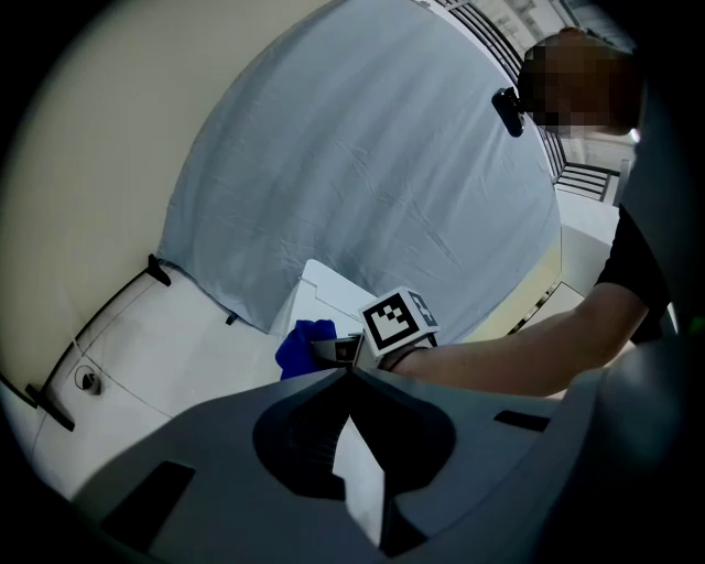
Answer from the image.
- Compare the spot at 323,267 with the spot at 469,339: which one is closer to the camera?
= spot at 323,267
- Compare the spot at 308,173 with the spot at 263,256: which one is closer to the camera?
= spot at 308,173
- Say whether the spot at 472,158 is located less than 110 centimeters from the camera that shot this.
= yes
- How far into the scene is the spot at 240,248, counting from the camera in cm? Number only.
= 60.5
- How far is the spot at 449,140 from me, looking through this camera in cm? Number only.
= 47.0
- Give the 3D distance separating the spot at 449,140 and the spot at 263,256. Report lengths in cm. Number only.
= 86.8
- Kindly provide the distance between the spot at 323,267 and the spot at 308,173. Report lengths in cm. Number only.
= 34.0
